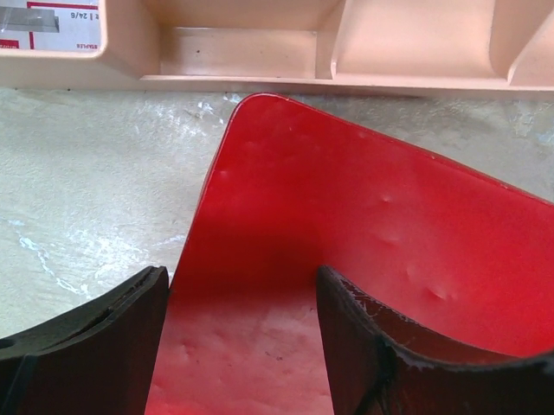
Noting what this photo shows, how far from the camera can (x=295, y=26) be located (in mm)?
175

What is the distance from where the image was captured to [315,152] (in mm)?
138

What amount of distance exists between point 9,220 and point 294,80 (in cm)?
17.0

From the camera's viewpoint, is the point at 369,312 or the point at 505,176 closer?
the point at 369,312

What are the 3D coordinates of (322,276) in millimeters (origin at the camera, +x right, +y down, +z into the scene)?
(16, 25, 134)

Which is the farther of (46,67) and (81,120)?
(81,120)

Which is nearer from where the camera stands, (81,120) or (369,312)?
(369,312)

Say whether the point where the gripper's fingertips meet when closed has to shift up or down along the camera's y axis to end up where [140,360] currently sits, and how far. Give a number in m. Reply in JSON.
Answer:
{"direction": "down", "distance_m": 0.019}

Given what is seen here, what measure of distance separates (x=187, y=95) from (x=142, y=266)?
0.098 metres

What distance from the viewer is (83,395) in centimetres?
7.3

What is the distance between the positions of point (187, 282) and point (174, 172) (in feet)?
0.261

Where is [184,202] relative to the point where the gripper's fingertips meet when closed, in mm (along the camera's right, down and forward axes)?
(-37, -29, 57)

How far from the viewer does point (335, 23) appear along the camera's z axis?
151 millimetres

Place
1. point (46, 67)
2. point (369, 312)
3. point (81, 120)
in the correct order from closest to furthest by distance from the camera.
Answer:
point (369, 312) < point (46, 67) < point (81, 120)

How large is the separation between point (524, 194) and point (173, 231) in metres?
0.167

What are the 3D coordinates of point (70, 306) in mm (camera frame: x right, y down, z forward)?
(-120, 57, 209)

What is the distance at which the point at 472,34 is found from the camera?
179mm

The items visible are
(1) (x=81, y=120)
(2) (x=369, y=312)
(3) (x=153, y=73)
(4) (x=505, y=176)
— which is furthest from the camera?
(4) (x=505, y=176)

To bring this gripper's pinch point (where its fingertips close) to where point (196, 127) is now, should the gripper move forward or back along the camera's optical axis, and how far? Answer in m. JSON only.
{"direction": "forward", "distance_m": 0.050}

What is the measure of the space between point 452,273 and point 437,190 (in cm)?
3.4

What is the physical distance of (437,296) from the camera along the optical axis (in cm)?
15.1

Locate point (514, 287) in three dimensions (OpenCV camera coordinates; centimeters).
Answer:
(9.6, 3.3, 15.4)

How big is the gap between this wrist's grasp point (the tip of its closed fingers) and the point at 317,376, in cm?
5.4

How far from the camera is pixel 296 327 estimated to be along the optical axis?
148 mm

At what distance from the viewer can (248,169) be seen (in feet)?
0.446

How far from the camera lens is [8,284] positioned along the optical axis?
202mm
